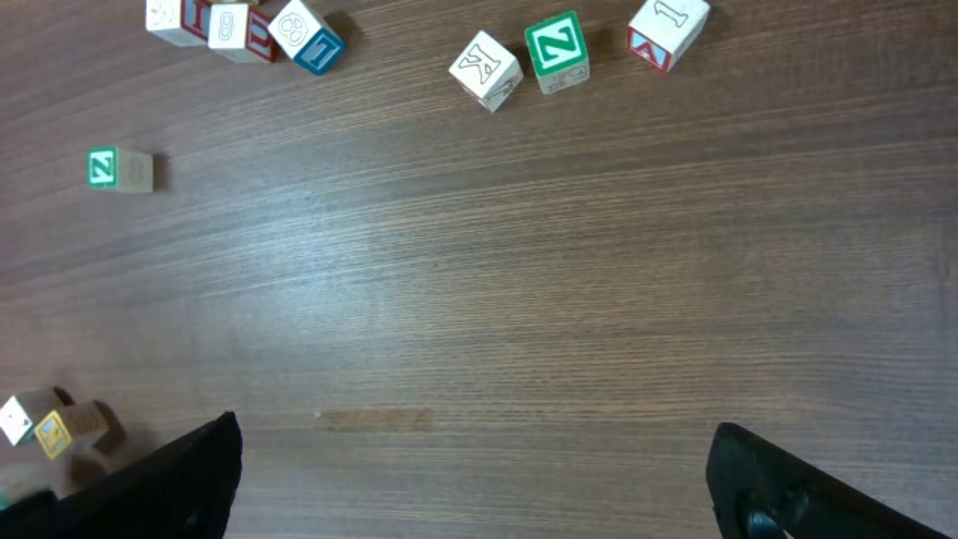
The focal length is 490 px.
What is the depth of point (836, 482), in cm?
6.9
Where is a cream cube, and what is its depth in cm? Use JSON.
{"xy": [487, 72], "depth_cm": 27.9}
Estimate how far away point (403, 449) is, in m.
0.328
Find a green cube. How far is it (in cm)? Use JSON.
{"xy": [554, 36], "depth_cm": 26.9}
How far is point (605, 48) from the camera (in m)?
0.291
